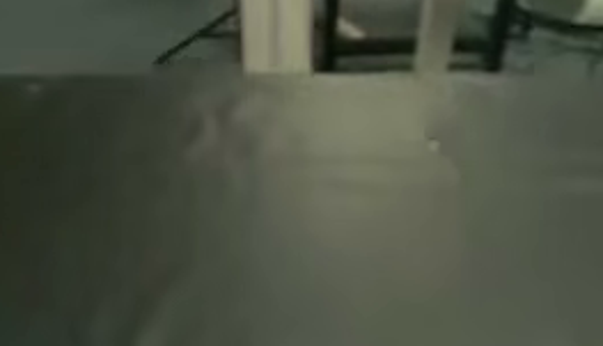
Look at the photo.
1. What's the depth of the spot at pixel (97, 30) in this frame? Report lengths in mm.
I'd estimate 2758mm.
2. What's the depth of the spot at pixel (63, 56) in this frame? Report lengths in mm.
I'd estimate 2558mm.
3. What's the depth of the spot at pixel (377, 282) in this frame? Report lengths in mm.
I'd estimate 381mm.
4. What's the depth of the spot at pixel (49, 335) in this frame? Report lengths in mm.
I'd estimate 337mm.
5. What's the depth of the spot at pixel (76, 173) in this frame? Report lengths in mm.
I'd estimate 454mm.
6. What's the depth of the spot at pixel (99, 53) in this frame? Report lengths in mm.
I'd estimate 2580mm.
